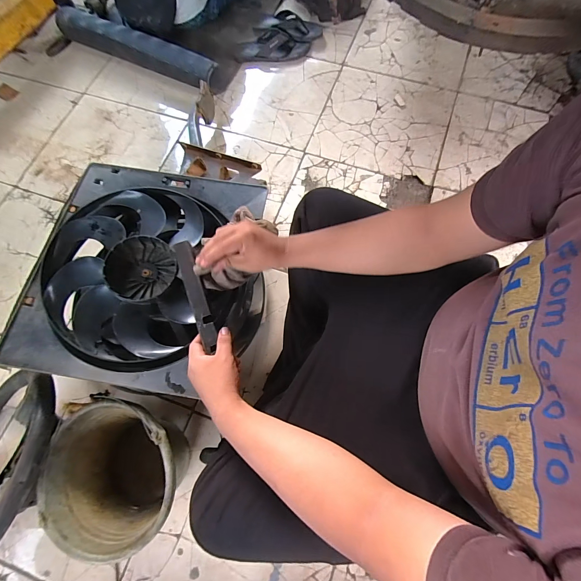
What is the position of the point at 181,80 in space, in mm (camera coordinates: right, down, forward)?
(-342, -663, 1017)

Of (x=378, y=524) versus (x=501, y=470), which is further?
(x=378, y=524)

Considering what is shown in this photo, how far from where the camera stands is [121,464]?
66.0 cm

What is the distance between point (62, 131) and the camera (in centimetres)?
100.8

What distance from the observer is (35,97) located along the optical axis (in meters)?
1.045

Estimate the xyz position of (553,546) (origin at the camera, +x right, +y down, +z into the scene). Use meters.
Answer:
(0.163, 0.159, 0.176)

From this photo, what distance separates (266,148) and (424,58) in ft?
1.969

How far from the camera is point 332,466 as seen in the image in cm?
37.1

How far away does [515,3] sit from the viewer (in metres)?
0.975

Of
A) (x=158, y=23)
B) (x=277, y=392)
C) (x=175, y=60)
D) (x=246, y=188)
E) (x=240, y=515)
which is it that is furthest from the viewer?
(x=158, y=23)

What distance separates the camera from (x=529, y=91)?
909 mm

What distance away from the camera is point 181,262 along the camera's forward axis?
1.793 feet

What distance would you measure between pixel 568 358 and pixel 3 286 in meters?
1.128

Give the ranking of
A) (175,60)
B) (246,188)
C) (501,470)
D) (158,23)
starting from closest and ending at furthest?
(501,470)
(246,188)
(175,60)
(158,23)

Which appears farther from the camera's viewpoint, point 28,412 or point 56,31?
point 56,31

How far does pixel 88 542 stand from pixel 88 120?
3.663 feet

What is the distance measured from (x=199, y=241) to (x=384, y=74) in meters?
0.867

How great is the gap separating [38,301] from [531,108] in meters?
1.347

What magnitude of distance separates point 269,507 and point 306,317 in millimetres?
339

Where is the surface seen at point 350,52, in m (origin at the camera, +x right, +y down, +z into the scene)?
(0.210, -0.803, 1.062)

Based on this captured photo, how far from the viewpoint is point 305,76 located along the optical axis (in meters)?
1.042

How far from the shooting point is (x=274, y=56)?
1069 mm

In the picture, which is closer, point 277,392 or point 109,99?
point 277,392
